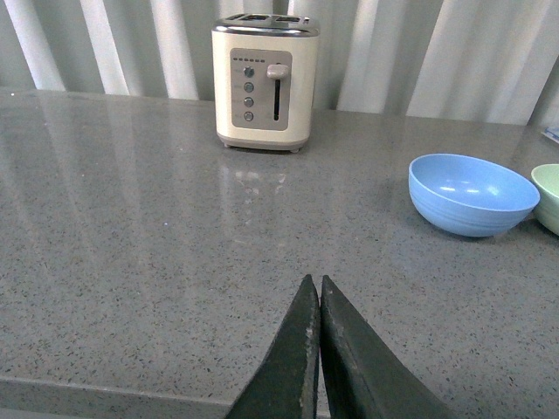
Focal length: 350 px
Between the spot at pixel (227, 107) and the spot at pixel (256, 261), the greater distance from the camera belongs to the spot at pixel (227, 107).
Between the spot at pixel (70, 139) and the spot at pixel (374, 181), the greater distance from the camera belongs to the spot at pixel (70, 139).
Between the spot at pixel (275, 308) and the spot at pixel (312, 150), the greater distance from the camera belongs to the spot at pixel (312, 150).
